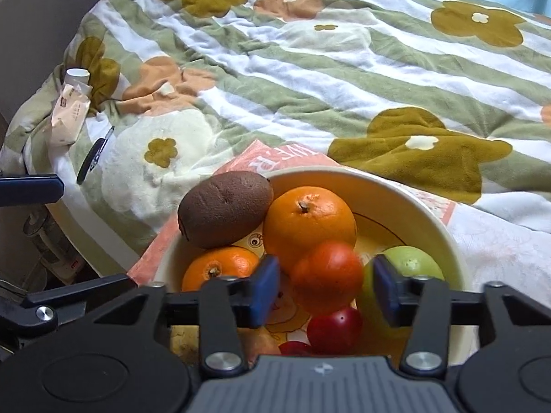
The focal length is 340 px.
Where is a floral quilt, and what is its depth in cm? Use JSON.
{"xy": [524, 118], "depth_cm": 58.0}
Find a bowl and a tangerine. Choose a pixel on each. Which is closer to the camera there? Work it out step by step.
Bowl: pixel (390, 217), depth ≈ 23.5 cm
Tangerine: pixel (306, 217), depth ≈ 20.1 cm
Comparison: 20.1 < 23.5
Closer to the camera: tangerine
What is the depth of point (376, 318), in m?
0.176
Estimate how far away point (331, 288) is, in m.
0.171
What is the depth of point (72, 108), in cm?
67.5
